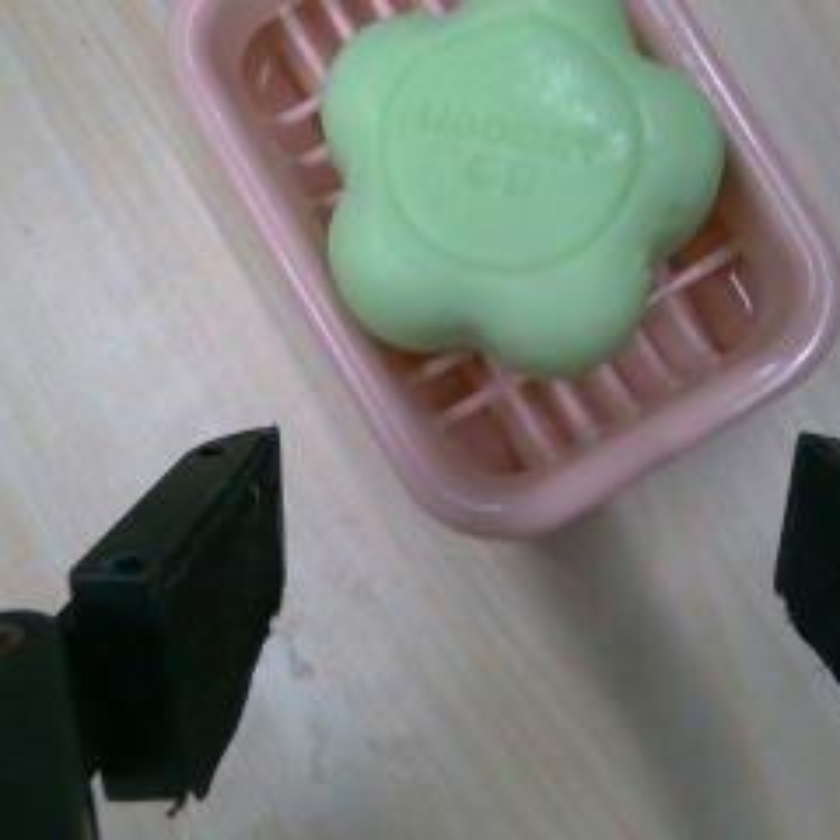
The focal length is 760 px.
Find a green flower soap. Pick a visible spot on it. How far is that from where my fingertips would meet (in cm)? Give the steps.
Where the fingertips would meet: at (517, 463), depth ≈ 11.2 cm
Green flower soap: at (523, 173), depth ≈ 11.3 cm
Ahead = object depth - fingertip depth = 11.3 - 11.2 = 0.1 cm
Right of the fingertips ≈ 0.1 cm
Down from the fingertips ≈ -4.3 cm
Total distance = sqrt(ahead^2 + right^2 + down^2) = sqrt(0.1^2 + 0.1^2 + (-4.3)^2) = 4.3 cm
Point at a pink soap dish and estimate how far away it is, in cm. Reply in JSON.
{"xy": [747, 376], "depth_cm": 12.8}
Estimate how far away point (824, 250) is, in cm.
12.8
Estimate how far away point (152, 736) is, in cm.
6.7
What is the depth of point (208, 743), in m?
0.07
